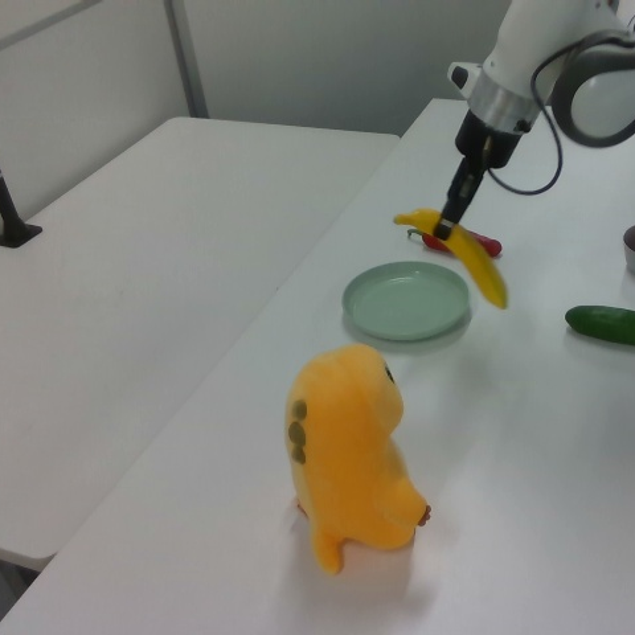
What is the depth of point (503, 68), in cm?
93.2
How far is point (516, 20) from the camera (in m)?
0.902
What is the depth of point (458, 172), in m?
1.038
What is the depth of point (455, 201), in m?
1.017
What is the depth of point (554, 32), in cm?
89.0
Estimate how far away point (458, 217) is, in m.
1.040
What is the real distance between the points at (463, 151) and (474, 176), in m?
0.034
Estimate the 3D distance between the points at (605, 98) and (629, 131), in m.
0.051
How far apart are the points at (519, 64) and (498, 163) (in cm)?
13.2
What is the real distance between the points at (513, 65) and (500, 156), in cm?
11.9
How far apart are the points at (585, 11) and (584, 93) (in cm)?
11.6
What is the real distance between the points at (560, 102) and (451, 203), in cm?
20.8
